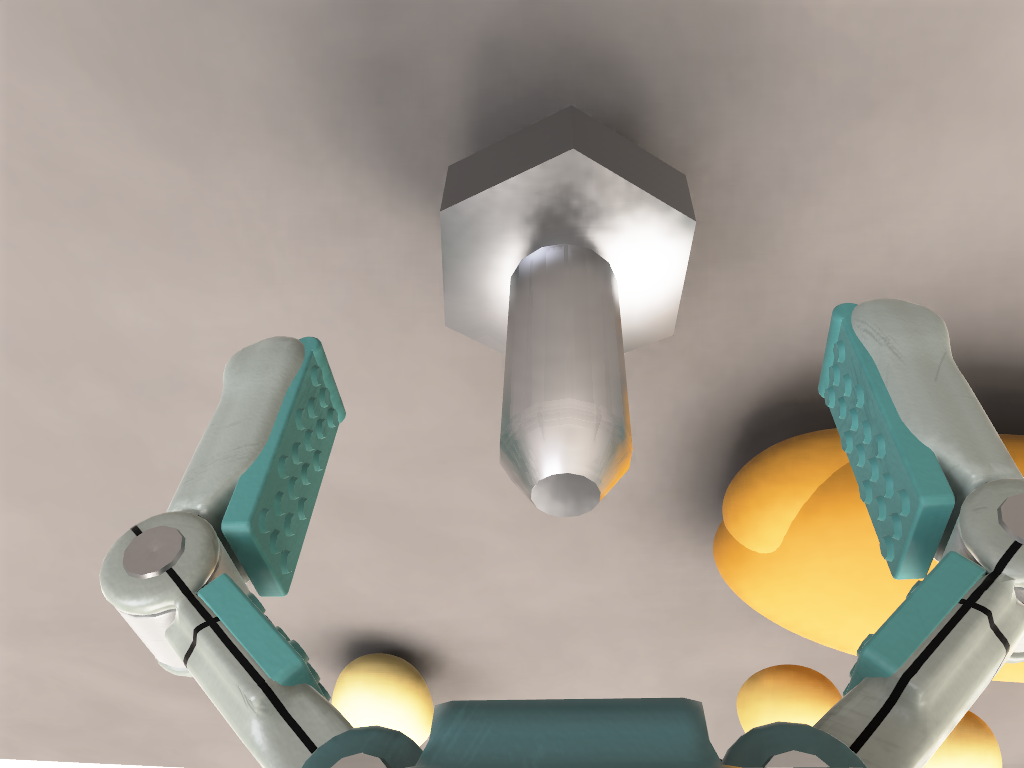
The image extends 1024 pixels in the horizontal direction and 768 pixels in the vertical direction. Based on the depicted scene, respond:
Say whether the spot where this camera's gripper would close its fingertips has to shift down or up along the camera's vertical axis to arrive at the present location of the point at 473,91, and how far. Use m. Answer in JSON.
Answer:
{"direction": "up", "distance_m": 0.043}

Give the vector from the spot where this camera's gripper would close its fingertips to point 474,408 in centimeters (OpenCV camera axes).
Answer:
(-1.7, 0.9, 6.2)

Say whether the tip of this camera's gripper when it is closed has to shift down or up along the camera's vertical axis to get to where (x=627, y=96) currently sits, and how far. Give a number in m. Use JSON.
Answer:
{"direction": "up", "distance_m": 0.042}

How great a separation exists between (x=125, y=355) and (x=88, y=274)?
0.021m

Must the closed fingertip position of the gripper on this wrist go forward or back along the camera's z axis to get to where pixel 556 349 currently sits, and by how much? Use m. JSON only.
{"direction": "back", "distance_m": 0.019}

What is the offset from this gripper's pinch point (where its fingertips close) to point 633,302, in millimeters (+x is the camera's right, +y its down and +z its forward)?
(10, -8, 4)

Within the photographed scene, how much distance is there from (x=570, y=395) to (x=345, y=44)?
71mm

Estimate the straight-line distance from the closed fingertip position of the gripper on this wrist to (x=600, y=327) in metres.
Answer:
0.015

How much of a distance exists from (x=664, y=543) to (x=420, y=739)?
9.8 cm

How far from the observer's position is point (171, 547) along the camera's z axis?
91 mm

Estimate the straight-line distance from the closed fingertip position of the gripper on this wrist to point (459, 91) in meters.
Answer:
0.048

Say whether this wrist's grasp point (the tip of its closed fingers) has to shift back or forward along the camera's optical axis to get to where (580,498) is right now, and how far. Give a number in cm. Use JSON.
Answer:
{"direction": "back", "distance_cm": 2.5}

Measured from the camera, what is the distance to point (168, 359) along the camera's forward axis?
0.175m

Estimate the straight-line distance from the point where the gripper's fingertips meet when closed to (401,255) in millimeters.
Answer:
50

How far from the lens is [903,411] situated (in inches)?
3.72

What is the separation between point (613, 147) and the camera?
0.387 ft

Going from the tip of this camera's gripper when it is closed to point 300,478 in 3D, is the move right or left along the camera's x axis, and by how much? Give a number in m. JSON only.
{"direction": "left", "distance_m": 0.037}

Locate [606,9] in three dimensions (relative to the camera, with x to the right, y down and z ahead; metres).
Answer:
(0.014, -0.056, 0.123)

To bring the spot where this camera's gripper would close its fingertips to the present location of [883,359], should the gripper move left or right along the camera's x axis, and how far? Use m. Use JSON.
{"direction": "right", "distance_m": 0.037}

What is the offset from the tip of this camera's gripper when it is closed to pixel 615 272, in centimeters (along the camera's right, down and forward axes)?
(0.6, -1.2, 0.0)
